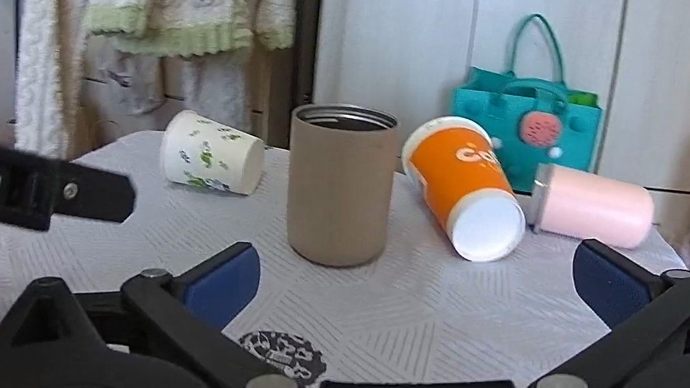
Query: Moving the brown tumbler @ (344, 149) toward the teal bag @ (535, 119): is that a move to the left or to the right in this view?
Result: right
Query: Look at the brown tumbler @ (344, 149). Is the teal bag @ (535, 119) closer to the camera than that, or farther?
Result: farther
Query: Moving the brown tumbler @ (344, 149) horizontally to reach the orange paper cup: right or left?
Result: right
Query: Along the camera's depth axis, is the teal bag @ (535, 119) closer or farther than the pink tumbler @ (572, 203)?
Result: farther
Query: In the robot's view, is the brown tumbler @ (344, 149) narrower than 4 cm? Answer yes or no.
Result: no
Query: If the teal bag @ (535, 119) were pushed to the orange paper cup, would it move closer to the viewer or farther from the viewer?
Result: closer
